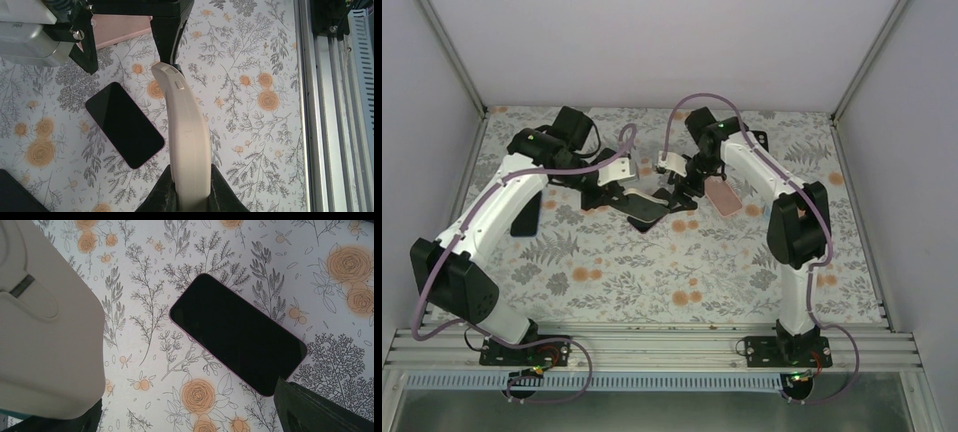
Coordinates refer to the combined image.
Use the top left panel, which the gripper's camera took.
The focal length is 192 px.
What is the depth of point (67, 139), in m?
0.318
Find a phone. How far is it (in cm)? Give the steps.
Pixel: (125, 125)
Edges: (100, 90), (150, 158)
Size in pixels = √((150 − 100)² + (158 − 90)²) = 84 px
Real size ≈ 14.6 cm
Depth = focal length × real size / size in pixels = 192 × 14.6 / 84 = 33.4 cm
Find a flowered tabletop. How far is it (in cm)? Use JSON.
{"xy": [247, 146], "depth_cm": 32.7}
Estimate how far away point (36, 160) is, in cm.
30.7
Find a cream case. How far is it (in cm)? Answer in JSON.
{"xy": [187, 132], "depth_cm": 7.0}
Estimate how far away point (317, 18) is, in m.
0.392
